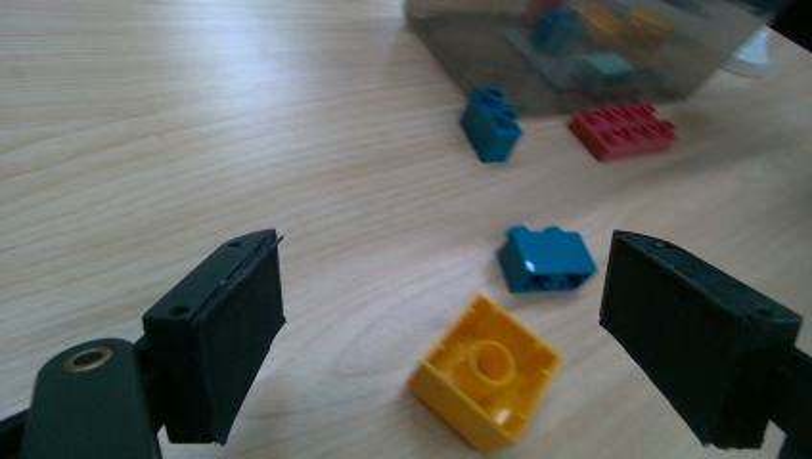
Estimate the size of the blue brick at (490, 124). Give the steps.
Real span ≈ 3.5 cm
Edges: (472, 93), (508, 154)
Span in pixels = √((508 − 472)² + (154 − 93)²) = 71 px
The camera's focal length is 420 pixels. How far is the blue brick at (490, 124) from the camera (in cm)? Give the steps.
Distance = focal length × real span / span in pixels = 420 × 3.5 / 71 = 20.7 cm
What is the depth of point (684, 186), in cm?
23.8
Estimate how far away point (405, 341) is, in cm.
13.9
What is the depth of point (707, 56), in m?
0.256
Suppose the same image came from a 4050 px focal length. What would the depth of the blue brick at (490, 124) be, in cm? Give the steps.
Distance = focal length × real span / span in pixels = 4050 × 3.5 / 71 = 199.6 cm
